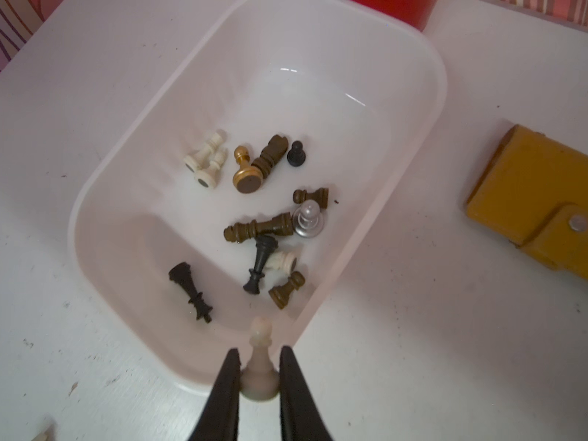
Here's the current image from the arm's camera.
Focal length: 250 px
Now determine: the spot at 294,214 or the pale pawn at 260,362, which is farther from the camera?

the spot at 294,214

In this image, is the spot at 453,367 over 31 cm away from the camera? Reply YES or NO.

NO

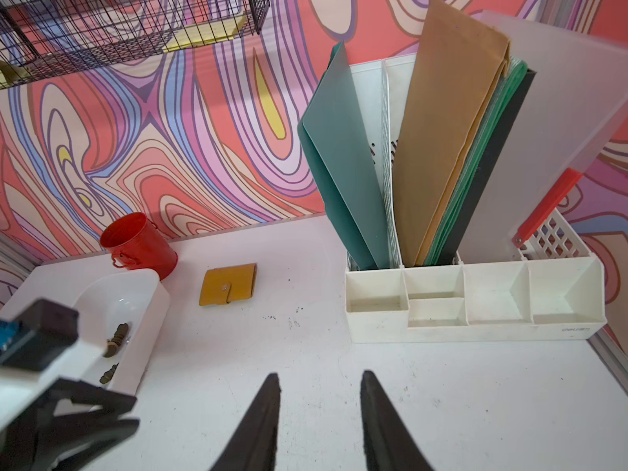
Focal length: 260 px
Now determine: the shallow white plastic storage box at 155,322 or the spot at 336,360, which is farther from the camera?

the shallow white plastic storage box at 155,322

In this image, is the spot at 418,57 over 20 cm away from the camera? Reply YES or NO.

YES

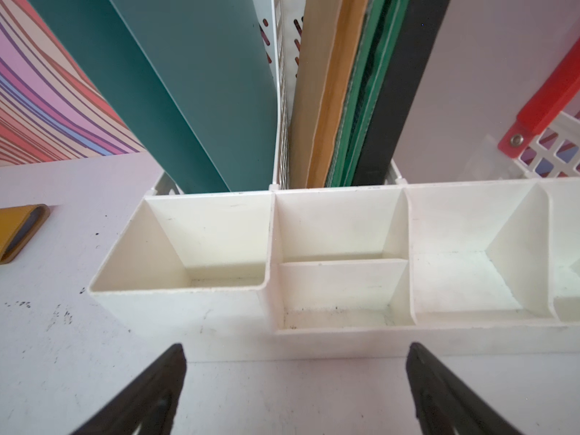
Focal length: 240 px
Now determine: the spot at 94,324 or the spot at 538,351, which is farther from the camera?

the spot at 94,324

In this image, is the spot at 17,407 over 30 cm away from the camera? Reply YES or NO.

NO

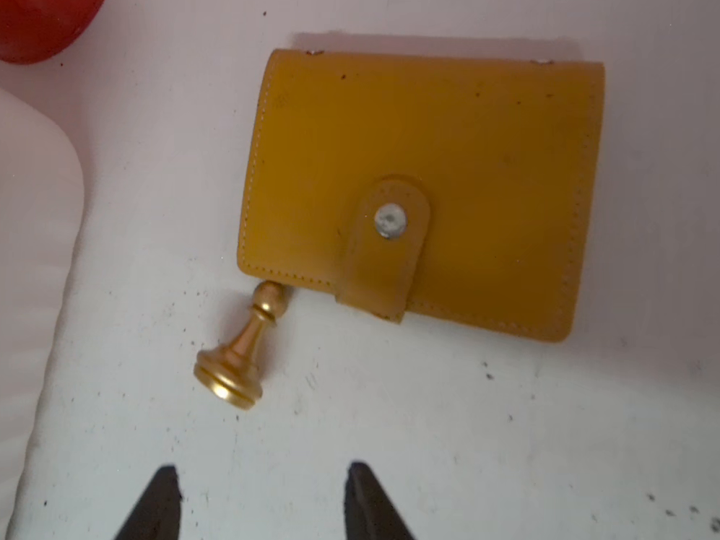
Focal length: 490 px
Now determine: the gold pawn at 243,353 or the spot at 382,530, which is farther from the camera?

the gold pawn at 243,353

In this image, is the yellow wallet at 422,193 over 12 cm away from the camera? Reply YES or NO.

YES

